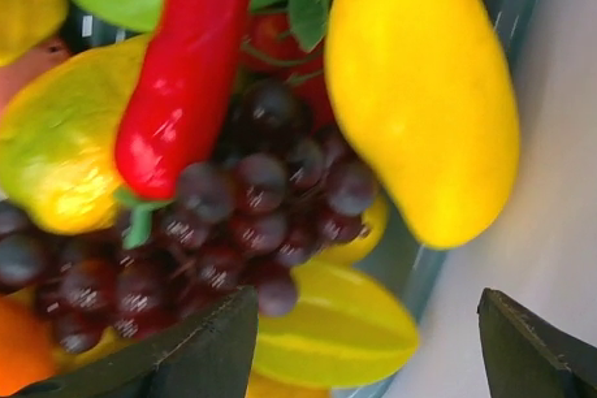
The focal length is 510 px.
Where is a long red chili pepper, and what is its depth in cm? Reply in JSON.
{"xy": [174, 112], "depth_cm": 15.8}
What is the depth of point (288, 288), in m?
0.20
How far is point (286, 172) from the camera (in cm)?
18.2
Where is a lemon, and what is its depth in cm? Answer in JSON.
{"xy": [53, 167], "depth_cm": 18.1}
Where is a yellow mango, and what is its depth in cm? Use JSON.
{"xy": [415, 60], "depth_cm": 16.5}
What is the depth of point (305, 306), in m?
0.23
